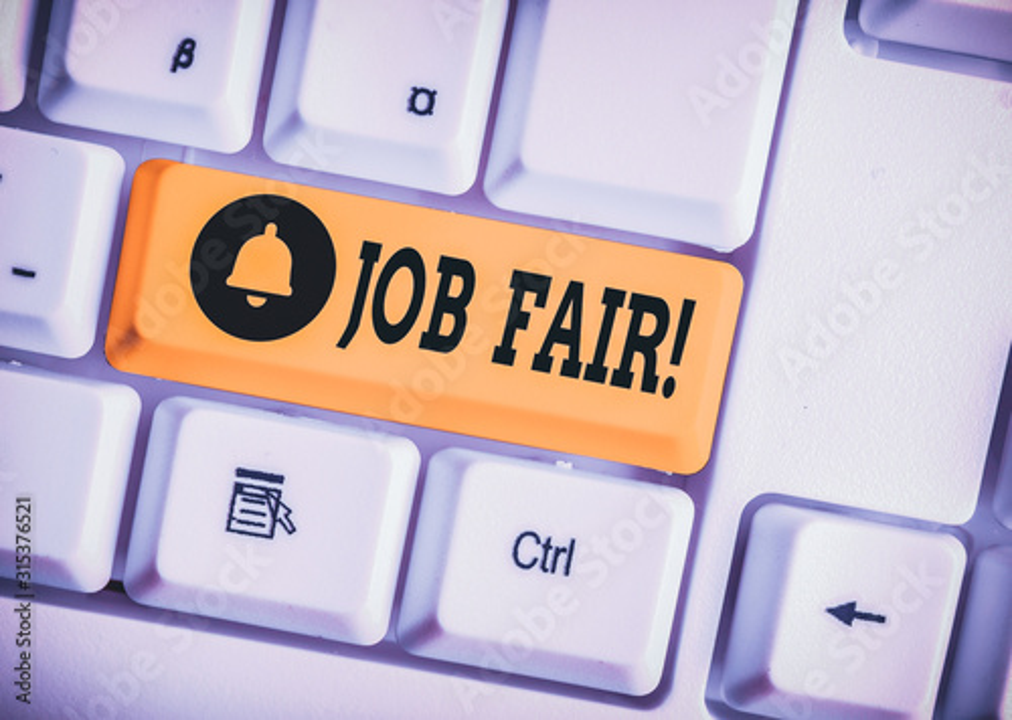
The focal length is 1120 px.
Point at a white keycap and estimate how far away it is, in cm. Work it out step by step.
Position in the image: (545, 571)
Endpoints: (413, 551), (677, 593)
Size in the image = √((677 - 413)² + (593 - 551)²) = 267 px
True size ≈ 2.2 cm
Depth = focal length × true size / size in the image = 1120 × 2.2 / 267 = 9.2 cm
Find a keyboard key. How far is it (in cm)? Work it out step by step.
Position in the image: (422, 318)
Endpoints: (124, 263), (725, 367)
Size in the image = √((725 - 124)² + (367 - 263)²) = 610 px
True size ≈ 5.1 cm
Depth = focal length × true size / size in the image = 1120 × 5.1 / 610 = 9.4 cm
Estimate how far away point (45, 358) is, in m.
0.095
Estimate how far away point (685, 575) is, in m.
0.097
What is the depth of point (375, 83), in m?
0.092
